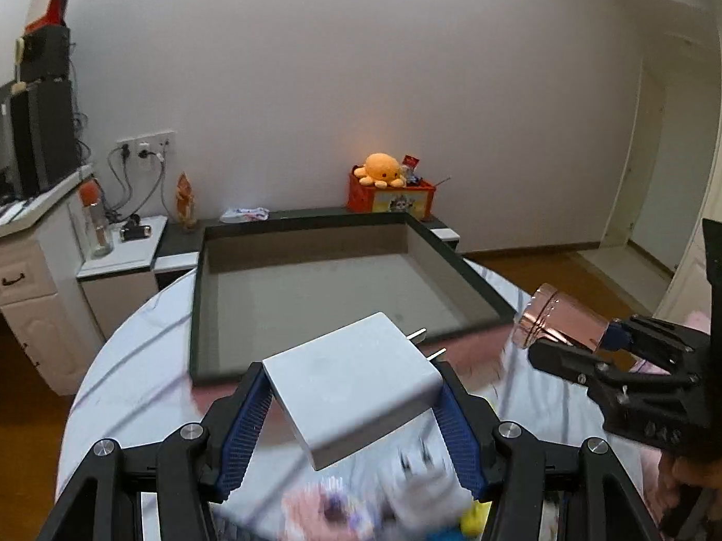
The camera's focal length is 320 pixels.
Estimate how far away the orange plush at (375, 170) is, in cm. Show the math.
True size ≈ 18.4 cm
Endpoints: (354, 170), (400, 170)
Apparent size = 400 - 354 = 46 px
Distance from the camera = focal length · true size / apparent size = 320 · 18.4 / 46 = 128.0 cm
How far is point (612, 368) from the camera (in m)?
0.118
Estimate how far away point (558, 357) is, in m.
0.145
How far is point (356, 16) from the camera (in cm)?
94.4
